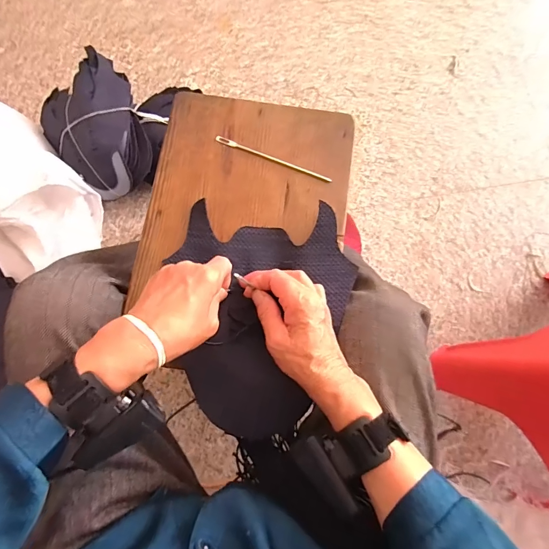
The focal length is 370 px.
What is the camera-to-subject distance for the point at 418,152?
3.012 feet

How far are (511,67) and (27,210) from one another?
118.7 centimetres

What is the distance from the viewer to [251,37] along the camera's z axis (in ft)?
3.192

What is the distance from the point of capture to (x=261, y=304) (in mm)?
363

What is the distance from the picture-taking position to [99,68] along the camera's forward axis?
0.731 m

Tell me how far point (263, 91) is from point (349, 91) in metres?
0.221

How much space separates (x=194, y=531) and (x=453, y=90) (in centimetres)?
108.6

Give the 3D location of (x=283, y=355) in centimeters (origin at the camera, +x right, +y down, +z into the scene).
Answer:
(0.7, 7.4, 33.1)

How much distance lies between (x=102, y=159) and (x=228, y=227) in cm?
48.7

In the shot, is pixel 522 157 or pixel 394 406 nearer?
pixel 394 406

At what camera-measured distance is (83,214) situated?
71.2 cm

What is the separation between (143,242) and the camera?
41.9cm

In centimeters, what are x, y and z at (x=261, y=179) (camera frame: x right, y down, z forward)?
(-1.6, -11.4, 43.9)

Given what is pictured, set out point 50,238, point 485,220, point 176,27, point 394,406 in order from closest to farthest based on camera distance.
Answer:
point 394,406
point 50,238
point 485,220
point 176,27

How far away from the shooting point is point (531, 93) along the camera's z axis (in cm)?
99.0

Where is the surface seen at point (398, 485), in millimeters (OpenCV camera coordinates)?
(93, 159, 278)

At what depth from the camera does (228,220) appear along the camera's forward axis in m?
0.425

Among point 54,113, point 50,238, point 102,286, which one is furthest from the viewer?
point 54,113

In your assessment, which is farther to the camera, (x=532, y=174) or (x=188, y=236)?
(x=532, y=174)

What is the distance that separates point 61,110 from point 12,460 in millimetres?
765

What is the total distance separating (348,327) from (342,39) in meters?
0.913

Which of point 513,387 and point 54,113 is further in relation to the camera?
point 54,113

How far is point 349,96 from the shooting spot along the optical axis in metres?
0.949
